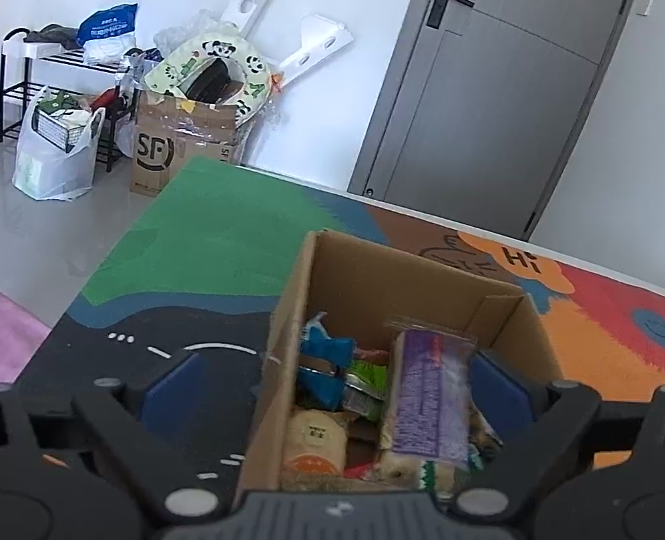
Question: Point to a purple packet.
Answer: <427, 394>

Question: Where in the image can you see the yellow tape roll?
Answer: yellow tape roll not visible

Question: Quick one: pixel <282, 78> or the open cardboard box at <410, 287>, which is farther out from the camera?
Answer: pixel <282, 78>

Question: At which pixel can you see a blue packet, and how far away, in millimeters?
Answer: <327, 354>, 281 mm

Question: Where in the image can you see a round tan snack?
Answer: <317, 440>

Question: From where this photo was taken, how far away is pixel <633, 243>? Give it in millimeters. Just the number.
Answer: 1403

